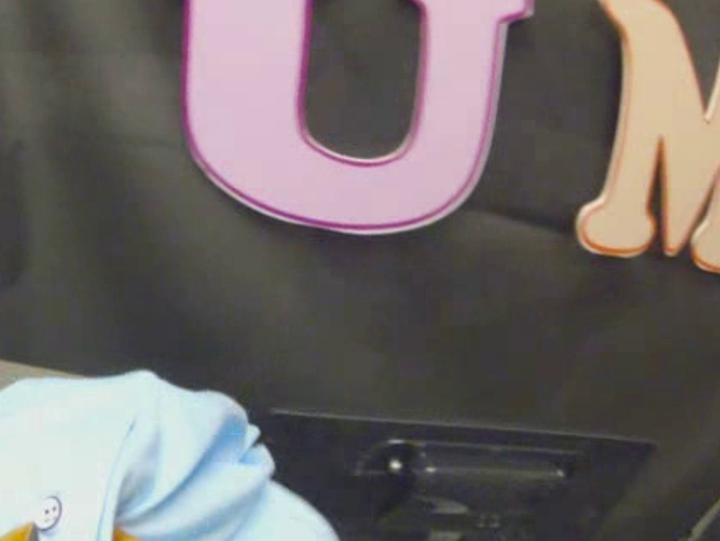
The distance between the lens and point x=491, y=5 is 453 millimetres.
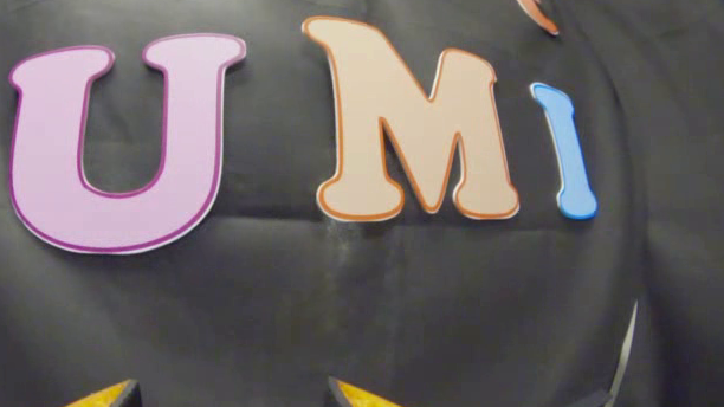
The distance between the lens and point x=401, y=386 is 364 millimetres.
